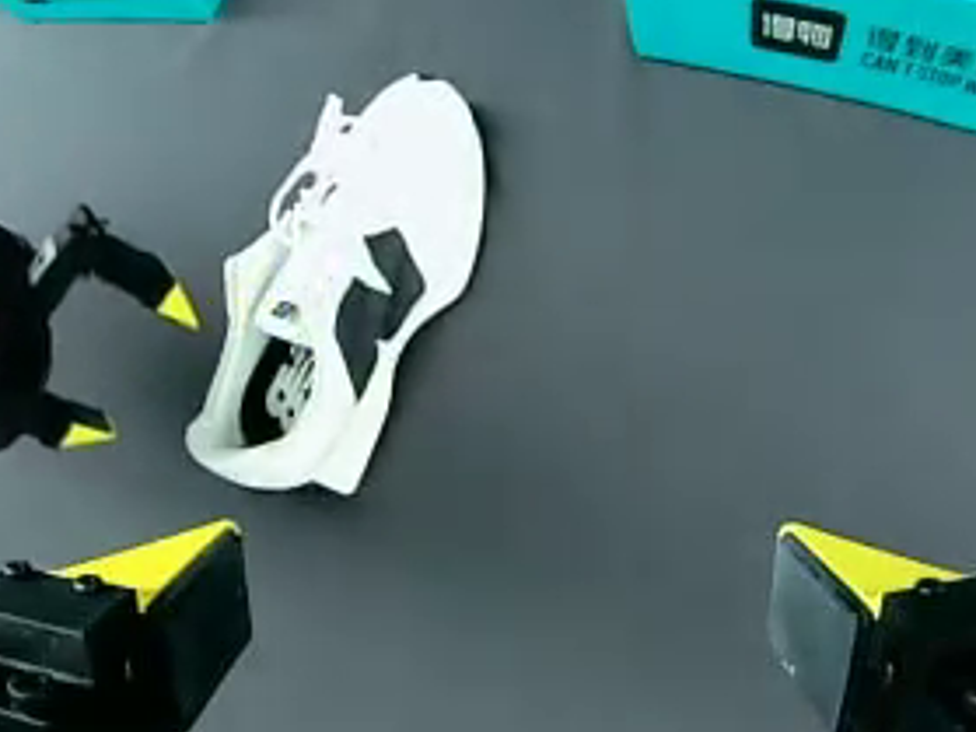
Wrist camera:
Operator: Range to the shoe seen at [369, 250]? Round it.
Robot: about 45 centimetres
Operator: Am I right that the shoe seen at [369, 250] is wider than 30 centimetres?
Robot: no
